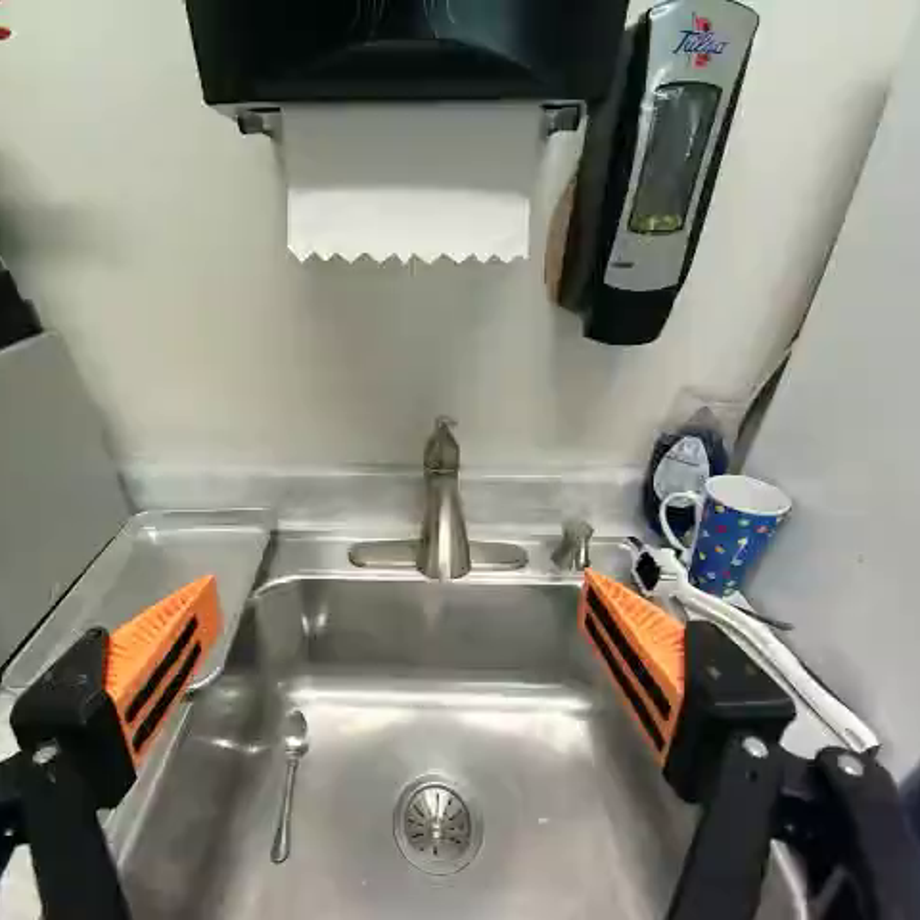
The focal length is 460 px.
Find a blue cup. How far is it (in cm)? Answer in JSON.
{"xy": [742, 508], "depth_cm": 53.1}
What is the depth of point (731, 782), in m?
0.095
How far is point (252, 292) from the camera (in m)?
0.589
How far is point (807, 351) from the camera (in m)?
0.522
